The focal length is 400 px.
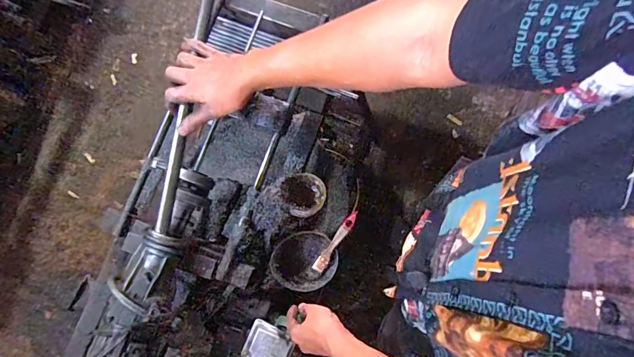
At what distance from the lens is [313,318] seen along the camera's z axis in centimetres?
59.9

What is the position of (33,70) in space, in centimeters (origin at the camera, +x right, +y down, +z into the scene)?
(-104.5, -39.9, 147.4)

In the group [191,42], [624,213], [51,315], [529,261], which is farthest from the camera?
[51,315]

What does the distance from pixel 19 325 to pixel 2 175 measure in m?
0.54

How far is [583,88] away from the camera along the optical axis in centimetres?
26.6

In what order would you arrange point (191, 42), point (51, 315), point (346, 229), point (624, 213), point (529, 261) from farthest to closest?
1. point (51, 315)
2. point (346, 229)
3. point (191, 42)
4. point (529, 261)
5. point (624, 213)

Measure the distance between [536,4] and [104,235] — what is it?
1.52 m

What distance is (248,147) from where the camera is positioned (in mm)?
1222

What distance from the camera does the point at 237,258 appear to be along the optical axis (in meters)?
0.73

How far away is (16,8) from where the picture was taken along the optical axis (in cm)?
137.6

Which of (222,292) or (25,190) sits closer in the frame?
(222,292)

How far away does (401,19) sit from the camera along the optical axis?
0.34m

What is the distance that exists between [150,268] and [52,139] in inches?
46.42

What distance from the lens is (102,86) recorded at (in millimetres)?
1565

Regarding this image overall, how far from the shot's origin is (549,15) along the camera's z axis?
24.6 centimetres

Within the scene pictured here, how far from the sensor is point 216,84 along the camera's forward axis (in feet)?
1.65

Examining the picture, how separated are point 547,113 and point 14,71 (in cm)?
173.1

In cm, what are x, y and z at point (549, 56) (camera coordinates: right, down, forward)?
(14.9, -7.8, 25.5)

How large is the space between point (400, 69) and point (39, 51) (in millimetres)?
1601

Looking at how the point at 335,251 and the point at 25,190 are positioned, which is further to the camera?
the point at 25,190

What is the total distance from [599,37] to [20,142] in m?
1.79

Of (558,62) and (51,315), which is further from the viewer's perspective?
(51,315)

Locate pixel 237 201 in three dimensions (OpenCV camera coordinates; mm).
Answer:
(-158, 46, 790)
